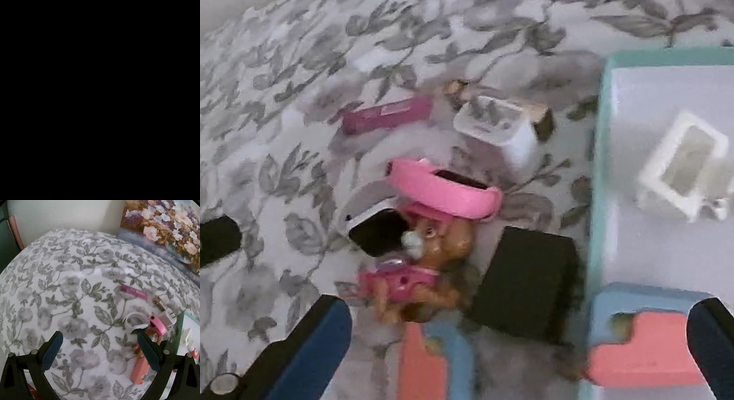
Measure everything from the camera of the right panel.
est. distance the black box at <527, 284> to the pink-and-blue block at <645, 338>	0.06 m.
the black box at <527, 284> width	0.05 m.
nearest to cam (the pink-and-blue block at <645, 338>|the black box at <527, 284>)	The pink-and-blue block.
